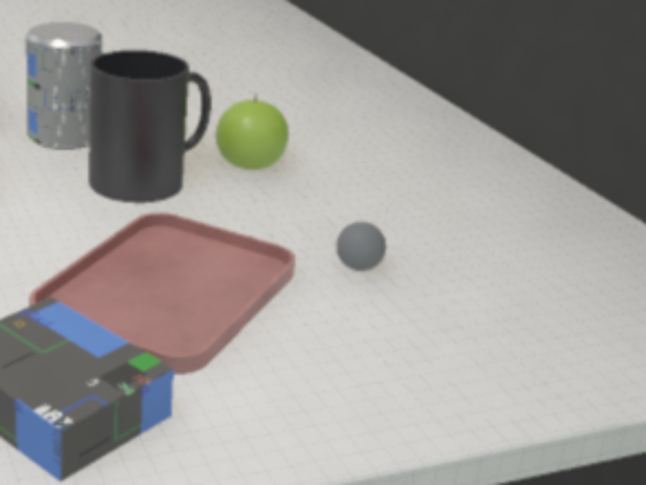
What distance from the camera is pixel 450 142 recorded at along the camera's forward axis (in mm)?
1140

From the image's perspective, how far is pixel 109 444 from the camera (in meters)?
0.615

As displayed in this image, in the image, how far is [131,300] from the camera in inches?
30.37

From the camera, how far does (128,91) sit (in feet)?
2.880

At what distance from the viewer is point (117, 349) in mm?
652

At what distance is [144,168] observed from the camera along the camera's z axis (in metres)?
0.912

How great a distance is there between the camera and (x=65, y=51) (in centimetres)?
96.6

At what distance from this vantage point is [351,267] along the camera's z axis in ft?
2.784

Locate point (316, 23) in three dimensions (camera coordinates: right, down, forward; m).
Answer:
(-0.010, -0.312, 1.511)

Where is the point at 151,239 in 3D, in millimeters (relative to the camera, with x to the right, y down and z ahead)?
(-141, -3, 862)
